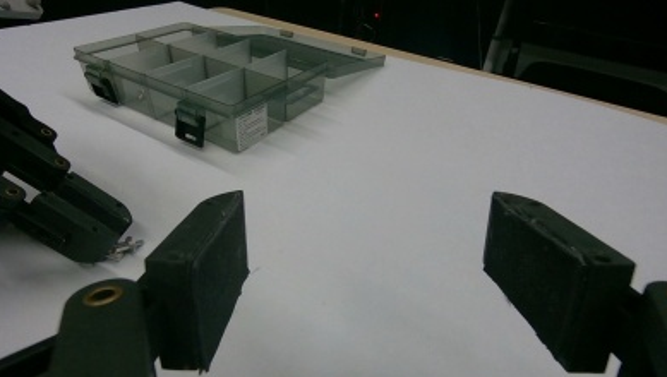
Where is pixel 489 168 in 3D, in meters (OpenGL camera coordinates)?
(0.124, 0.016, -0.295)

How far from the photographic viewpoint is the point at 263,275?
199 mm

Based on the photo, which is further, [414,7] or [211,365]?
[414,7]

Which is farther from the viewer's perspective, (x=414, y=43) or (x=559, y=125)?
(x=414, y=43)

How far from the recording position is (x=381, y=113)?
35.9cm

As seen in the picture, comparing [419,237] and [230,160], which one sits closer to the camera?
[419,237]

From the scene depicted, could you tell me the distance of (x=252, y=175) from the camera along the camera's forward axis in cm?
26.9

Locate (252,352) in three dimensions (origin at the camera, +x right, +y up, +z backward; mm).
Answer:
(-36, -73, -165)

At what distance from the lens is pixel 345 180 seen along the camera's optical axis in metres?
0.271

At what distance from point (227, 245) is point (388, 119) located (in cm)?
28.8

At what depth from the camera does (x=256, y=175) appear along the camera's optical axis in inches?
10.59

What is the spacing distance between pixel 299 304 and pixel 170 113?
0.206 m

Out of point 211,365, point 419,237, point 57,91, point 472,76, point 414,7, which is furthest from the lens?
point 414,7

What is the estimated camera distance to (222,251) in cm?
8.1

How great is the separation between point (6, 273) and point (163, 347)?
18.0cm

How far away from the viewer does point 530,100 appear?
1.336 ft

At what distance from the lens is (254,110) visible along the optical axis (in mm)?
282

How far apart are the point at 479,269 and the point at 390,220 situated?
61mm

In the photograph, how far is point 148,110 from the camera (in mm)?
321

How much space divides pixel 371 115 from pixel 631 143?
0.800 ft

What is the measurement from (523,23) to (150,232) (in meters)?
1.102

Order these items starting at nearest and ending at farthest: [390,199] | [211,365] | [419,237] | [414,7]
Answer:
[211,365] → [419,237] → [390,199] → [414,7]

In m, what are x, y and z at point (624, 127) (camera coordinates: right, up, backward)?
(0.291, 0.061, -0.369)
